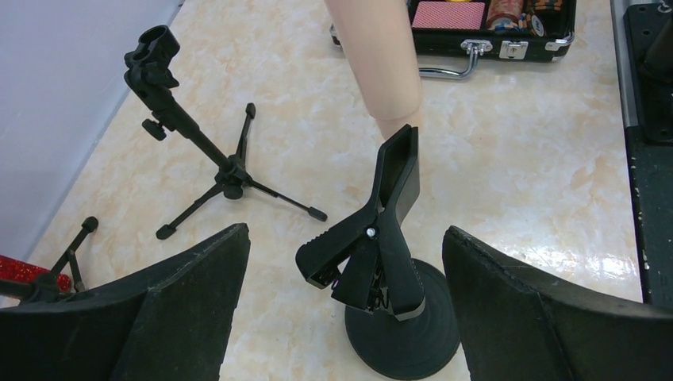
> How far do I shift left or right to line up with the glittery red stick microphone located at column 20, row 271 (cm)? Round it. Format: JSON Count left as positive.
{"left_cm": 35}
> Tell me the sideways distance I'd have to cover to line up with the small black tripod stand located at column 148, row 77. I need it in cm. Round it. Format: JSON Positive means left.
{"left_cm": 15}
> Do you know how far the fingertips are from the black clip located at column 377, row 285 (cm)? Round it. Format: JSON
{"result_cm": 3}
> How far away from the viewer does the small black tripod stand located at column 148, row 77 sit (cm)? Round it. Format: JSON
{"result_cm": 27}
